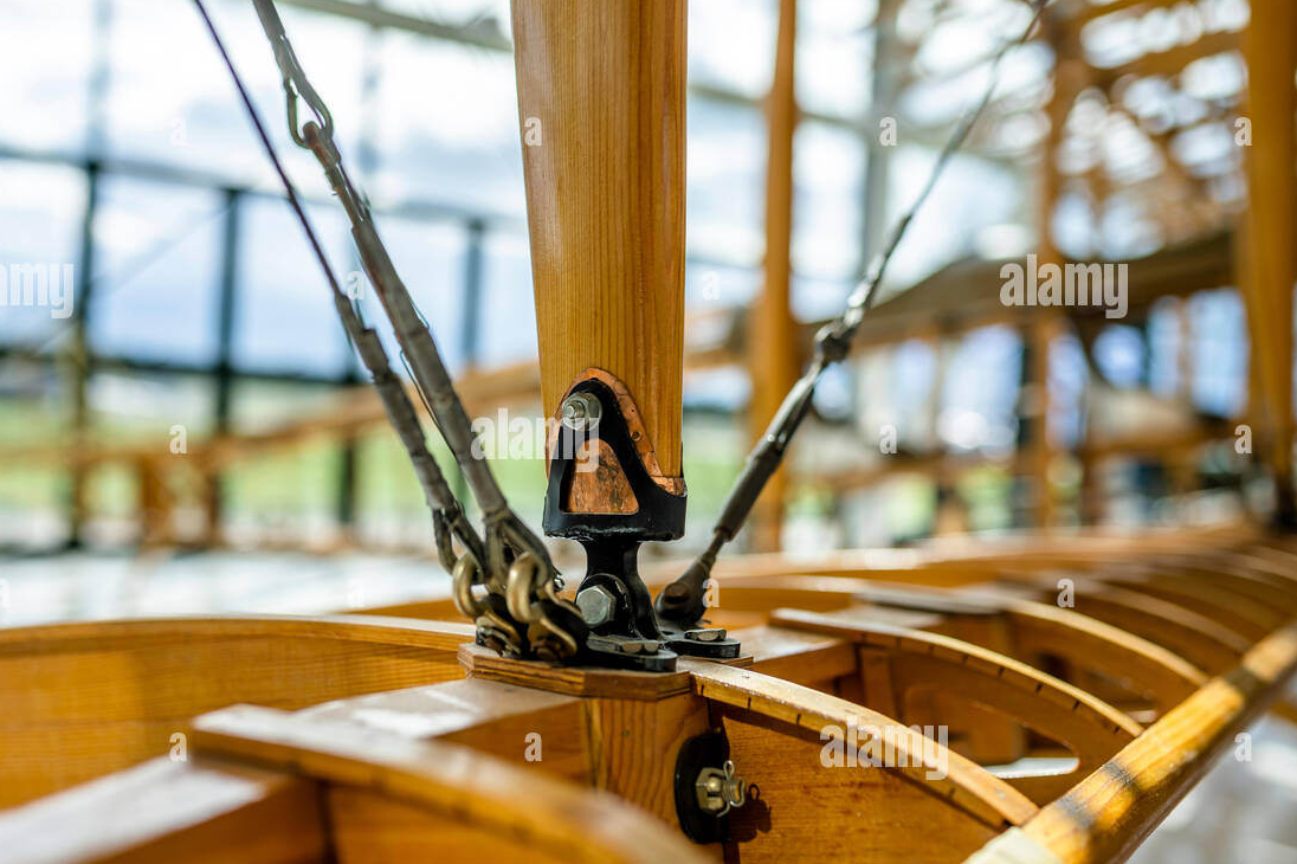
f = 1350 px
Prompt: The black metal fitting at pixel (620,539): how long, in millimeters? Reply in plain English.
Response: Based on the photo, the length of the black metal fitting at pixel (620,539) is estimated at 113 millimeters.

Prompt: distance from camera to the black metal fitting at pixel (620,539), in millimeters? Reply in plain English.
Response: The image puts the black metal fitting at pixel (620,539) at a depth of 520 millimeters.

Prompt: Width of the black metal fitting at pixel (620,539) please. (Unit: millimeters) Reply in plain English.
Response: The black metal fitting at pixel (620,539) is approximately 52 millimeters in width.

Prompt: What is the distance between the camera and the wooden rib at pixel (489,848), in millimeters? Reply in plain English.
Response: Along the camera's viewing axis, the wooden rib at pixel (489,848) is 398 millimeters out.

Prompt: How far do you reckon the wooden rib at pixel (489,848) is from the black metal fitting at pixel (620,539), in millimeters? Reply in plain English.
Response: Straight-line distance, the wooden rib at pixel (489,848) to the black metal fitting at pixel (620,539): 157 millimeters.

